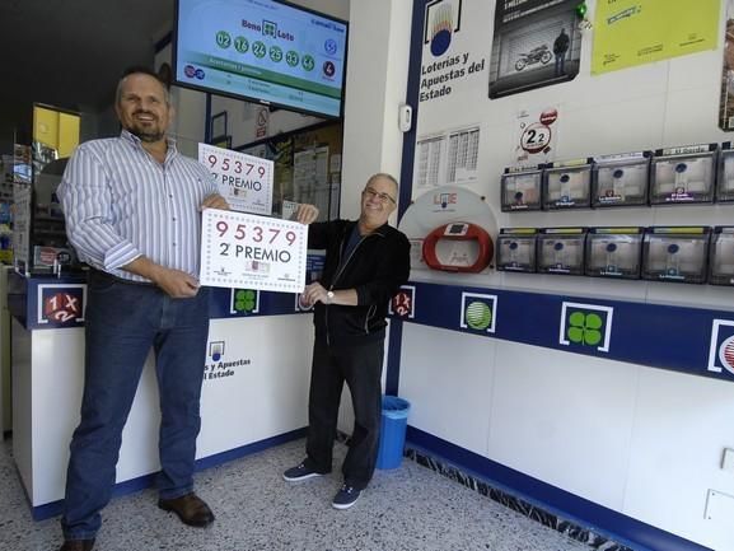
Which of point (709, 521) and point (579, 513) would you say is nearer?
point (709, 521)

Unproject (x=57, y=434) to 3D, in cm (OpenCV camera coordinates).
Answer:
(-117, 60, 161)

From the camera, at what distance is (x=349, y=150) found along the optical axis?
8.05 feet

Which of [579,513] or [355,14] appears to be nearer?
[579,513]

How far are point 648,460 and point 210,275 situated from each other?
1.71 meters

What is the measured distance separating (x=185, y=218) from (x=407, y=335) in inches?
52.1

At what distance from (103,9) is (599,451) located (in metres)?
5.33

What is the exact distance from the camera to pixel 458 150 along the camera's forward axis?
2.09 m

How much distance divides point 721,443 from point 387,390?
1.49 metres

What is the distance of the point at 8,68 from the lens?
18.5 feet

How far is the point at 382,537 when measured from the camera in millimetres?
1625

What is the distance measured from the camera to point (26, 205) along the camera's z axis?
1.69 meters

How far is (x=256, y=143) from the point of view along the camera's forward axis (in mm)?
3544

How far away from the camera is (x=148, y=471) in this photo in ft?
6.07

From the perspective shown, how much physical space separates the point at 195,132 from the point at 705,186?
437cm

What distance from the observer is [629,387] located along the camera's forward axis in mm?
1580

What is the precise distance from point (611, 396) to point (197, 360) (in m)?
1.62

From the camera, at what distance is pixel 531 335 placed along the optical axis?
5.30ft

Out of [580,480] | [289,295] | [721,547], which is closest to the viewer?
[721,547]

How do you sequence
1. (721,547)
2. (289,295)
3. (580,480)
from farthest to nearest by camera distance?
(289,295) → (580,480) → (721,547)

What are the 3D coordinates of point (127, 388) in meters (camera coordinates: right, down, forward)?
(-0.82, 0.39, 1.46)

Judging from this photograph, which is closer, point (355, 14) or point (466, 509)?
point (466, 509)

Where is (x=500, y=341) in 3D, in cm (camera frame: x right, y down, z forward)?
(62, 31, 194)
